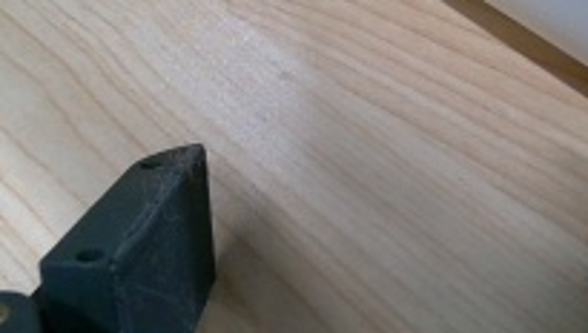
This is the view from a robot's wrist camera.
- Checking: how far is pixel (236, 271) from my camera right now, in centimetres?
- ~10.7 centimetres.
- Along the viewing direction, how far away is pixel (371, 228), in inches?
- ~4.3 inches.
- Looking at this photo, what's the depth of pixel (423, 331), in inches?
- ~3.9 inches.
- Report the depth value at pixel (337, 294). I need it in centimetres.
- ~10.3 centimetres.
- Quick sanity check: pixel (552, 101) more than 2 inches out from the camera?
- Yes.
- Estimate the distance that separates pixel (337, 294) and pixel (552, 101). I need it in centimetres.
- ~5.7 centimetres.
